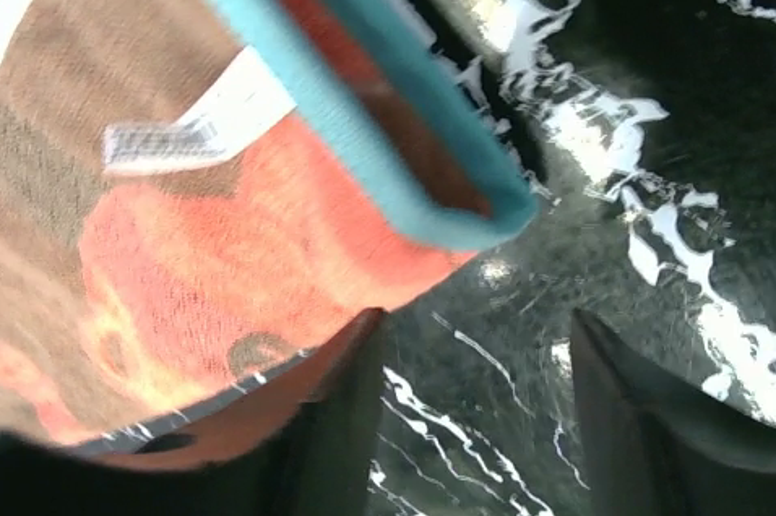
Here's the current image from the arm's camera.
Figure out the distance from the fingertips to the towel seen at (122, 294).
a. 5 cm b. 3 cm c. 9 cm d. 15 cm
d
